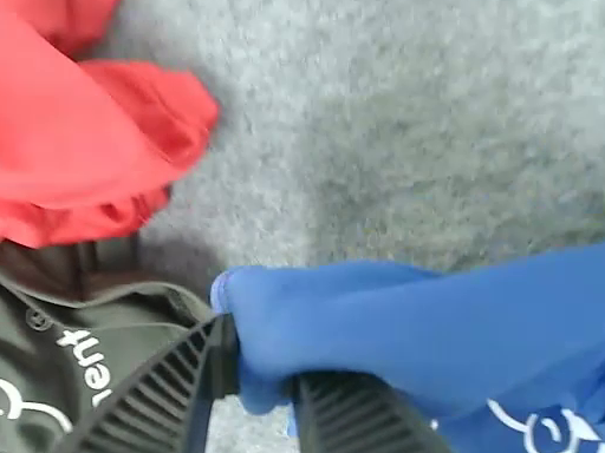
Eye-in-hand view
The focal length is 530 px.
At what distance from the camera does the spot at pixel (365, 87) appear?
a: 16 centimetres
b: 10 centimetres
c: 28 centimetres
c

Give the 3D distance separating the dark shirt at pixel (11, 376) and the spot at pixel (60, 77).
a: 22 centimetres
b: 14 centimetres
b

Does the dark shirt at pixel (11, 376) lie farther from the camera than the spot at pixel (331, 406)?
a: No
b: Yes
b

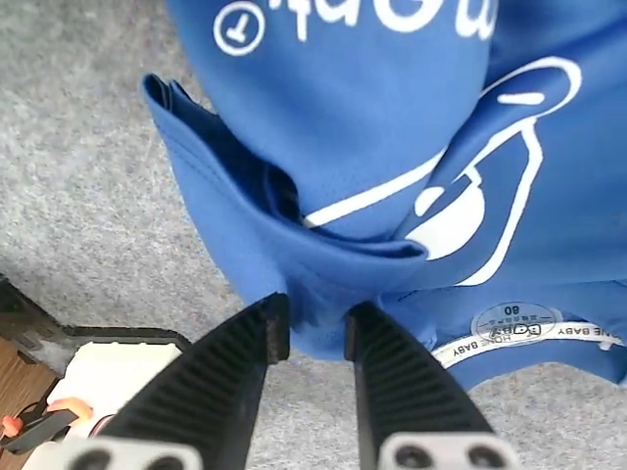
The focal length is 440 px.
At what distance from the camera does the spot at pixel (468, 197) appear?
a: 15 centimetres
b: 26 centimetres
a

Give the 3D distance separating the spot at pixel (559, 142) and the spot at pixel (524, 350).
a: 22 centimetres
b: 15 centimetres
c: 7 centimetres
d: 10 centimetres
d

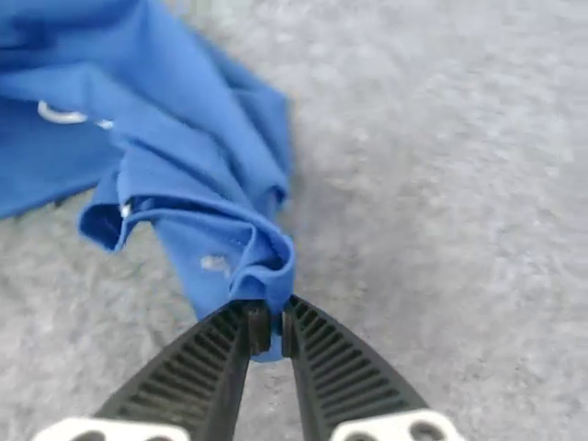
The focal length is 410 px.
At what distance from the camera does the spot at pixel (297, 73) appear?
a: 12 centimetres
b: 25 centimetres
b

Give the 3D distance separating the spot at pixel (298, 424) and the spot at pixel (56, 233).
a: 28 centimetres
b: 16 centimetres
b

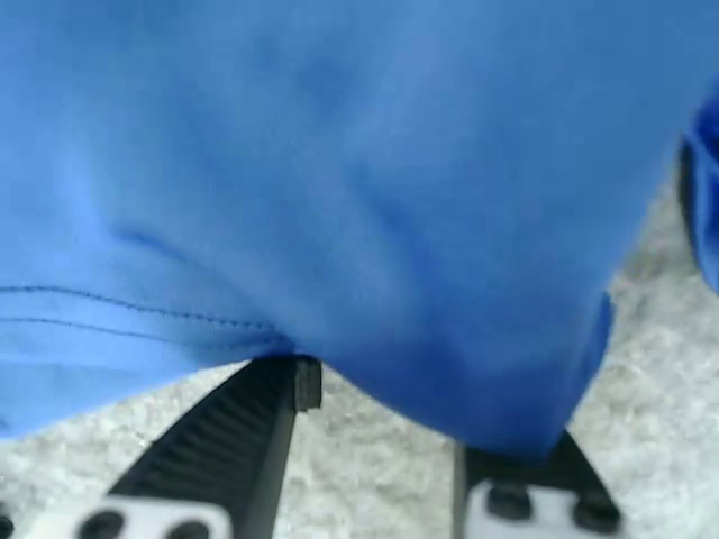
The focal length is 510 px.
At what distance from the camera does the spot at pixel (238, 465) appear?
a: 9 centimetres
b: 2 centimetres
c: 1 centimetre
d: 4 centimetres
a

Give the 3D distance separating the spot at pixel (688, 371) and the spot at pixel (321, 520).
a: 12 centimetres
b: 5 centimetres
a

